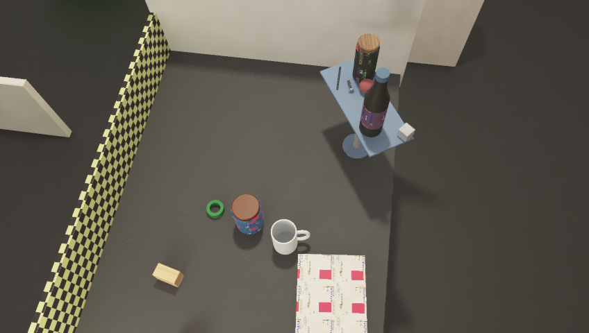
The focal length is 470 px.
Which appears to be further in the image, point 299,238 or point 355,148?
point 355,148

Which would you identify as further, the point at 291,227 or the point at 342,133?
the point at 342,133

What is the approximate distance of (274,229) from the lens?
4.236ft

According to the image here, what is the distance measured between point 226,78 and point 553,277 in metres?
1.586

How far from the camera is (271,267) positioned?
1.322 metres

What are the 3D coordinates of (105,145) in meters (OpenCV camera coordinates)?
(-0.522, -0.059, 1.302)

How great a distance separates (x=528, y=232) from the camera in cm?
208.5

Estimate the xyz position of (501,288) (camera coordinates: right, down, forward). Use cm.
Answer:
(86.9, 51.6, 197.9)

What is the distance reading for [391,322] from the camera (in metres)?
1.932

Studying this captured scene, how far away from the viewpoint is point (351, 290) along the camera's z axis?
1266 millimetres

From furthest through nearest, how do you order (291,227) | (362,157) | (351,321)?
1. (362,157)
2. (291,227)
3. (351,321)

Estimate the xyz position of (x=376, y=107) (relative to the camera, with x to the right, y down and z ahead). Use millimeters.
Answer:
(192, -137, 1099)

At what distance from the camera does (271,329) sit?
1249mm

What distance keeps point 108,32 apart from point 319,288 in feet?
6.897

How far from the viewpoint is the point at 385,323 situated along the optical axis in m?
1.930

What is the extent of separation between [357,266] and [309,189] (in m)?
0.275

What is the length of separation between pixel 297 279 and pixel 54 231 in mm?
1402

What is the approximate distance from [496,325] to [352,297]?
38.68 inches

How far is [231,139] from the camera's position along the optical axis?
4.956 ft

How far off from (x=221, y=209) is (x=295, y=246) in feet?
0.802

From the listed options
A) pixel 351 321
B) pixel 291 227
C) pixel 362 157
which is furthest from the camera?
pixel 362 157

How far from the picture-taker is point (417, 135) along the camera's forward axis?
7.607 feet

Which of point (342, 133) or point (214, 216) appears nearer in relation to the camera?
point (214, 216)
